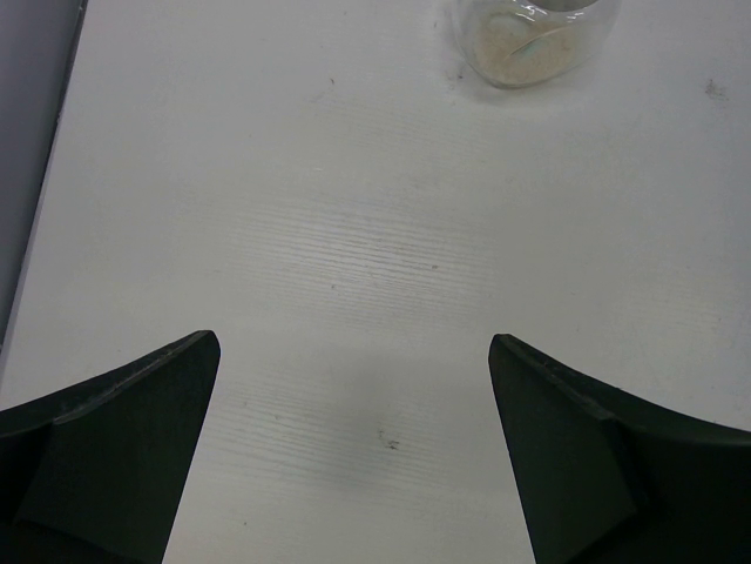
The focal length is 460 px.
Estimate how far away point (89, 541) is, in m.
0.083
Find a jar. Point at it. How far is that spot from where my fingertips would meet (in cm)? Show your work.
Where the fingertips would meet: pixel (353, 342), depth: about 14.9 cm
Jar: pixel (518, 41), depth: about 27.9 cm
Ahead = object depth - fingertip depth = 27.9 - 14.9 = 13.0 cm
Right of the fingertips: about 9.6 cm
Down from the fingertips: about -16.9 cm
Total distance = sqrt(ahead^2 + right^2 + down^2) = sqrt(13.0^2 + 9.6^2 + (-16.9)^2) = 23.4 cm
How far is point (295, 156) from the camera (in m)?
0.336
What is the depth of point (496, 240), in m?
0.333
